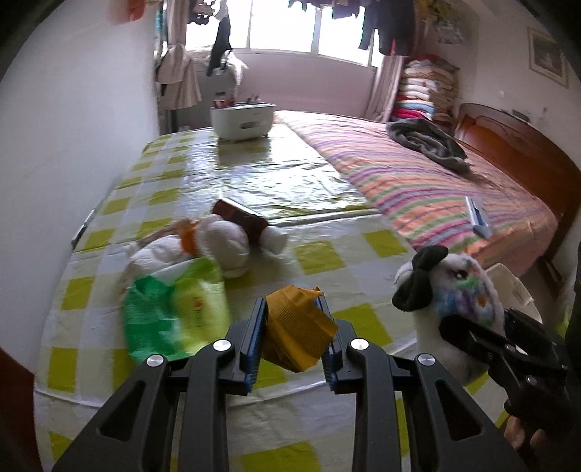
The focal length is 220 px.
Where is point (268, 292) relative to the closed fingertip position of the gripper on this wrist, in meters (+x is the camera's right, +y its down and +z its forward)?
(-0.024, 0.015, 0.106)

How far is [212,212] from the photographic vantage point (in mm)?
289

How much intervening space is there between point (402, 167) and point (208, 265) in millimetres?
621

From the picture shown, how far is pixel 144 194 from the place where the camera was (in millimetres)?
382

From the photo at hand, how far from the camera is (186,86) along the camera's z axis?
115.6 cm

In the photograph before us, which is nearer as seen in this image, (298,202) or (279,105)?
(298,202)

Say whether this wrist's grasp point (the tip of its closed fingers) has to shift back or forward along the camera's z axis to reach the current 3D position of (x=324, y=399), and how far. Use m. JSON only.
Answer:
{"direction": "forward", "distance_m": 0.022}

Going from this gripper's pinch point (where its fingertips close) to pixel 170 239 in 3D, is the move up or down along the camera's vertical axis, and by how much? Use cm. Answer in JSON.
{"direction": "up", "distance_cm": 4.4}

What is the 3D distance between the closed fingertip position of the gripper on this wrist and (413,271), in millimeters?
84

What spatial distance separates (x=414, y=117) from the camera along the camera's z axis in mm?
1956

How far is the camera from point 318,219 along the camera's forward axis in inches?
13.71

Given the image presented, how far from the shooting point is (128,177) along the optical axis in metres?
0.447

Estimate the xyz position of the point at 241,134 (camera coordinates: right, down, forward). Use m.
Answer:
(-0.155, -0.355, 0.630)

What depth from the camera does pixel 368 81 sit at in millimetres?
2172

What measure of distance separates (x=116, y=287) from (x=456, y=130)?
2.898 metres

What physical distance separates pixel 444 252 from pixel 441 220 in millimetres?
321

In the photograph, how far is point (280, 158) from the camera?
21.72 inches

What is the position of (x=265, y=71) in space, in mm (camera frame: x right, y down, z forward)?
(-270, -1943, 1906)

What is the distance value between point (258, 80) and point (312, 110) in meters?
0.763

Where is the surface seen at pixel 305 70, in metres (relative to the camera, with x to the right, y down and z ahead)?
(0.182, -2.048, 1.989)

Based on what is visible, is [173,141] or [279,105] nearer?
[173,141]

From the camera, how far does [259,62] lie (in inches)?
71.57

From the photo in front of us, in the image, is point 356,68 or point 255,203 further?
point 356,68

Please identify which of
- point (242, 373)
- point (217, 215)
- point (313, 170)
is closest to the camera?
point (242, 373)

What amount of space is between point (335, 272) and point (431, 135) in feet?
3.290

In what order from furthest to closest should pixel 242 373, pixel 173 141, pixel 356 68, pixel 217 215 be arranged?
pixel 356 68 > pixel 173 141 > pixel 217 215 > pixel 242 373

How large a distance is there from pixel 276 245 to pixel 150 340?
172mm
